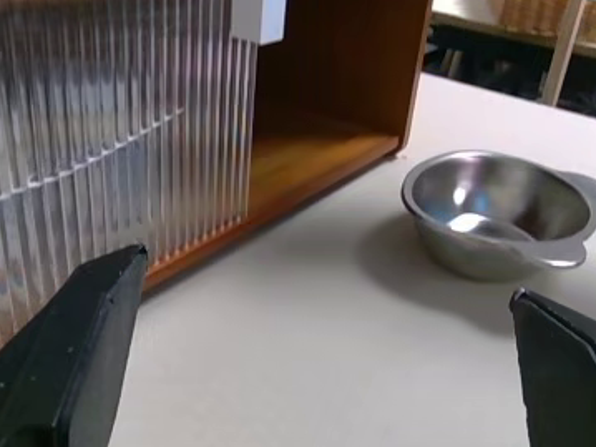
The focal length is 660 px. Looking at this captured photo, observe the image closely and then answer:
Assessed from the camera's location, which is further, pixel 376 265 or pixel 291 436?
pixel 376 265

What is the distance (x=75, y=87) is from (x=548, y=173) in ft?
1.034

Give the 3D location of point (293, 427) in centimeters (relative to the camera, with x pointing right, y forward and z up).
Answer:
(-0.2, 28.2, -8.9)

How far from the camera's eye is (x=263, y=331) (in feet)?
1.108

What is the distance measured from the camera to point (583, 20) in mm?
1031

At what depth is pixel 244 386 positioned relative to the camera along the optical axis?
30.1 centimetres

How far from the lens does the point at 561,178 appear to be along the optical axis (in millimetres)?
436

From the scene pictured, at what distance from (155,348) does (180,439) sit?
0.060m

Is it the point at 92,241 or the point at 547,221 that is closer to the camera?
the point at 92,241

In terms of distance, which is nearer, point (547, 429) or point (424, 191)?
point (547, 429)

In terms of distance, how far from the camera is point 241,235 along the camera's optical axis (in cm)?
39.7

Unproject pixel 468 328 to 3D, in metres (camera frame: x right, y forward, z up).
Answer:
(0.093, 0.358, -0.057)

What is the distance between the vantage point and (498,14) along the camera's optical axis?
3.578ft

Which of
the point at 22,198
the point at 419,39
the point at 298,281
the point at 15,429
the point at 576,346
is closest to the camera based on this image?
the point at 15,429

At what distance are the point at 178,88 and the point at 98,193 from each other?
6.2 cm

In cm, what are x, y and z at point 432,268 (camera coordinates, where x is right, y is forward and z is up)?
(8.3, 40.6, -2.8)

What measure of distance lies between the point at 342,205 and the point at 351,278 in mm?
91

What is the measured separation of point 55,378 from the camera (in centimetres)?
7.1

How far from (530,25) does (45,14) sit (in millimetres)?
974

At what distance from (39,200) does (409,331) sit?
0.647 feet

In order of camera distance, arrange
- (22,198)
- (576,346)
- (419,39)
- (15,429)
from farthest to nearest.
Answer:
(419,39) → (22,198) → (576,346) → (15,429)

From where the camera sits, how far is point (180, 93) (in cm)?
31.2

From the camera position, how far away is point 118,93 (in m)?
0.283
